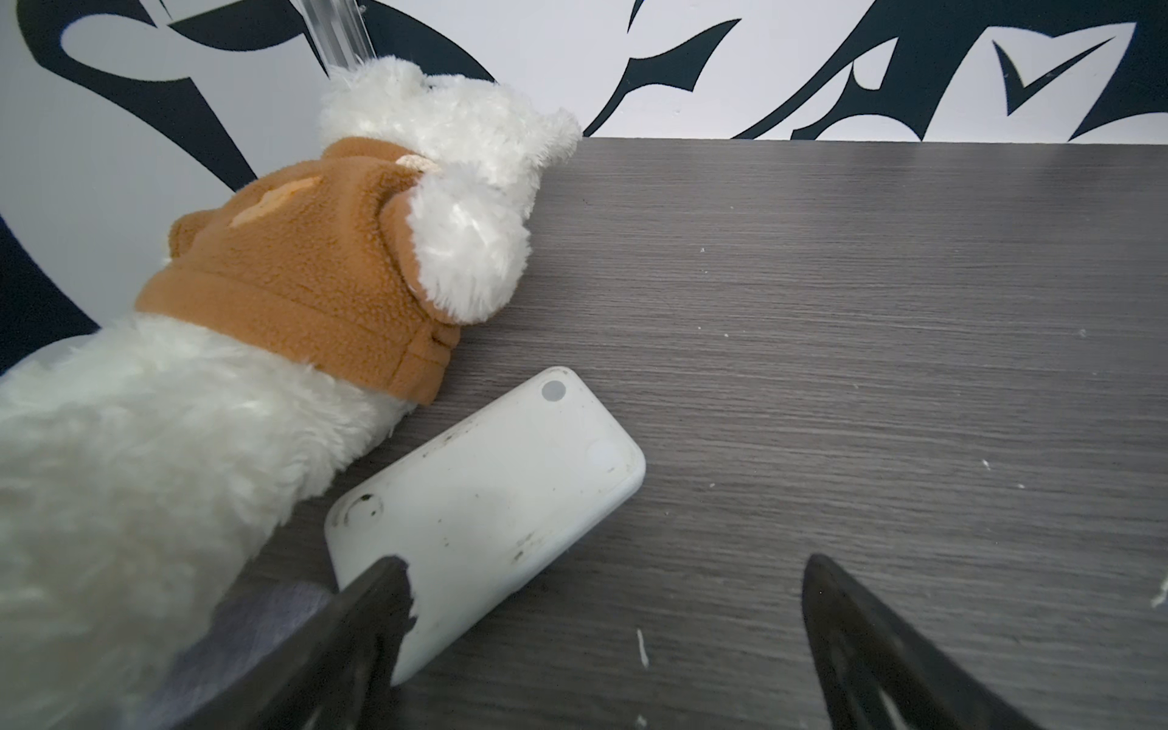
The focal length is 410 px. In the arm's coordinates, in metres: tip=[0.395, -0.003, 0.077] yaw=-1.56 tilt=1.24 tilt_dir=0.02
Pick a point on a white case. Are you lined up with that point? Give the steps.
White case: at (484, 503)
Going straight down, the gripper lands at: (602, 643)
Gap right in the image ≈ -0.042 m
Gap up in the image ≈ 0.035 m
Image right, in the arm's axes = (cos(yaw), sin(yaw)) = (cos(-1.56), sin(-1.56)) = (0.011, -1.000)
Image up, in the arm's axes = (-sin(yaw), cos(yaw)) = (1.000, 0.011)
Move = gap right × image right + gap up × image up = -0.042 × (0.011, -1.000) + 0.035 × (1.000, 0.011) = (0.035, 0.042) m
Target = tip + move = (0.395, -0.003) + (0.035, 0.042) = (0.430, 0.039) m
Distance to move = √(0.035² + 0.042²) = 0.055 m
Lined up (within 0.02 m)? 0.055 ≥ 0.02, so no
